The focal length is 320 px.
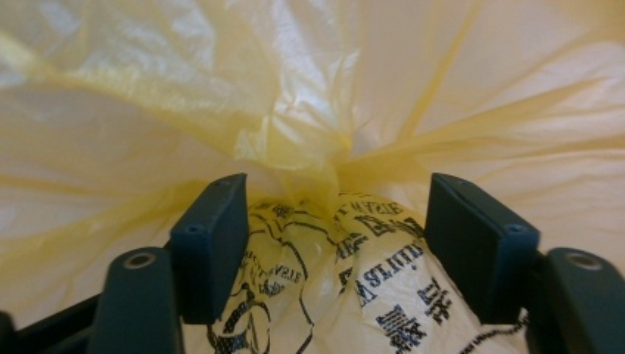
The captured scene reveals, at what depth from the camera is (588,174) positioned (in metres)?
0.214

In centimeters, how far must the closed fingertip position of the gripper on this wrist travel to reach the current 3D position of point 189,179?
10.0

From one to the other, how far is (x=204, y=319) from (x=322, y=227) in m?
0.039

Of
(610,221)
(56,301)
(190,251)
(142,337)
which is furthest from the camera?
(610,221)

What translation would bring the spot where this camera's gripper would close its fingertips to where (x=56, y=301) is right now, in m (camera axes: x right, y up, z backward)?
(-0.139, -0.057, -0.050)

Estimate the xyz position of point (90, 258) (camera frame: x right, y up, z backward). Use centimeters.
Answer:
(-11.6, -4.3, -16.7)

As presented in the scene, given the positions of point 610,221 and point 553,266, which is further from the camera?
point 610,221

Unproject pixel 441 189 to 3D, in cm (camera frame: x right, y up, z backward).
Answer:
(3.6, -0.4, -8.8)

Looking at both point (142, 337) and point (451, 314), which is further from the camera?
point (451, 314)

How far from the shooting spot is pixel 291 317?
0.077 m

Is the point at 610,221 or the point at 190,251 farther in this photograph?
the point at 610,221

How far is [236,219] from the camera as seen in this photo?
0.087m

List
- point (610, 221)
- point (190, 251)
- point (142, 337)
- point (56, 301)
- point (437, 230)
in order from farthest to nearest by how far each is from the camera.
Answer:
point (610, 221), point (56, 301), point (437, 230), point (190, 251), point (142, 337)

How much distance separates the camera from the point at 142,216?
0.173 m

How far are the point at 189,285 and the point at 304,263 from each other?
0.096 feet

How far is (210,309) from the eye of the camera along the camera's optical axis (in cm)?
6.8

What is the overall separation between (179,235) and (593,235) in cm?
26.6

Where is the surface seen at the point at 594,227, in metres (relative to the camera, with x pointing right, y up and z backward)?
(0.192, -0.035, -0.216)

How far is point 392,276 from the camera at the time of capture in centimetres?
7.3

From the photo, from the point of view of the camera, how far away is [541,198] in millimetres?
212

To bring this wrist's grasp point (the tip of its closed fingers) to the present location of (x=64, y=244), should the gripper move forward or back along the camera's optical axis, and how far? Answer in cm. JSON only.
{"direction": "forward", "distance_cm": 5.2}

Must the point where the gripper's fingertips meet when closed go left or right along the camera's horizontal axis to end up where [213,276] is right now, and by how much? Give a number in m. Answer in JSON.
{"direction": "left", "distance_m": 0.030}

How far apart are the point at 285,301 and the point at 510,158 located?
19.3 centimetres

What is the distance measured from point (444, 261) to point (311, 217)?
0.039m

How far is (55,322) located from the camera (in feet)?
0.198

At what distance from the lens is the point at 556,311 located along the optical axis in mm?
55

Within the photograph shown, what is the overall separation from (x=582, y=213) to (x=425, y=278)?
0.214 metres
